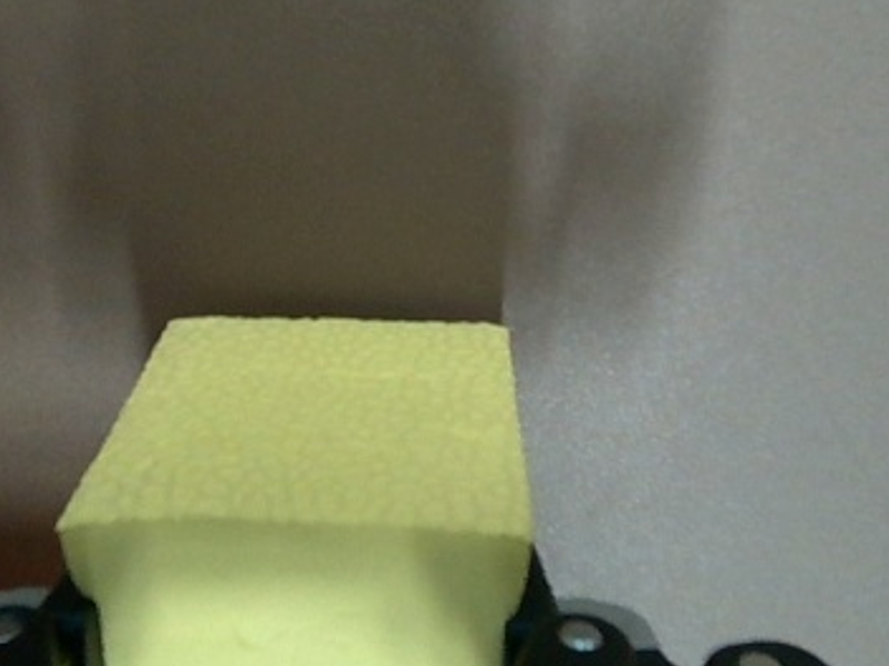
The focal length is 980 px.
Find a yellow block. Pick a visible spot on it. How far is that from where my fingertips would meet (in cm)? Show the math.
Where the fingertips would meet: pixel (320, 579), depth ≈ 16.4 cm
Yellow block: pixel (299, 520), depth ≈ 11.5 cm
Forward = object depth - fingertip depth = 11.5 - 16.4 = -4.9 cm
Right of the fingertips ≈ 0.1 cm
Down from the fingertips ≈ -2.6 cm
Total distance = √(forward² + right² + down²) = √((-4.9)² + 0.1² + (-2.6)²) = 5.5 cm
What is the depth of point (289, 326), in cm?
16.8
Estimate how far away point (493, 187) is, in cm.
16.7
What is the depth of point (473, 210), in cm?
16.9
